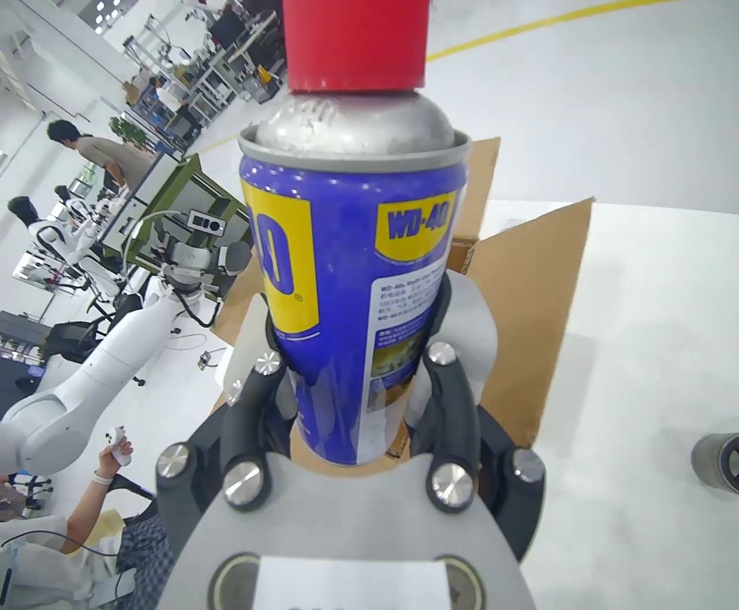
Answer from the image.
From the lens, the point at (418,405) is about 0.087 m away.
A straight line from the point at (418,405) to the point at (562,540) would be 0.360 m long.
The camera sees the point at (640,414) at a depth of 0.269 m.
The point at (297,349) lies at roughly 0.091 m from the camera.
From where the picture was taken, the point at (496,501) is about 0.061 m away.
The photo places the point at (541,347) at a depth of 0.165 m.
